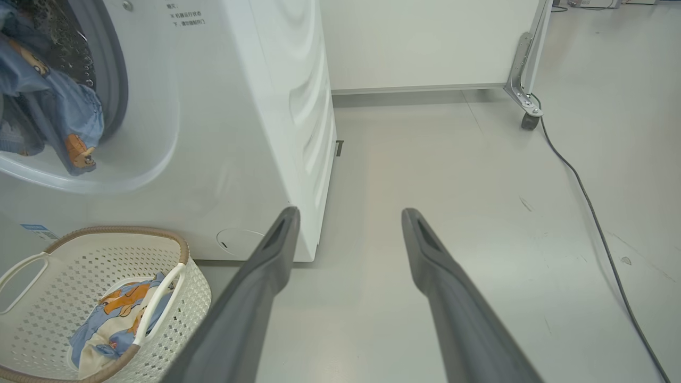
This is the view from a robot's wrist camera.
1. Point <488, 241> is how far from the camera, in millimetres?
~534 millimetres
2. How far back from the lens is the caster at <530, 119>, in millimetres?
~764 millimetres
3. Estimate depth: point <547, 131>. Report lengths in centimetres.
~77.5 centimetres
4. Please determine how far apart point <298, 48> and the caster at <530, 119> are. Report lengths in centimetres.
~73.9 centimetres
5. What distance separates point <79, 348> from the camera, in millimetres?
~436 millimetres
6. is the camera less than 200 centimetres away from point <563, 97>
Yes
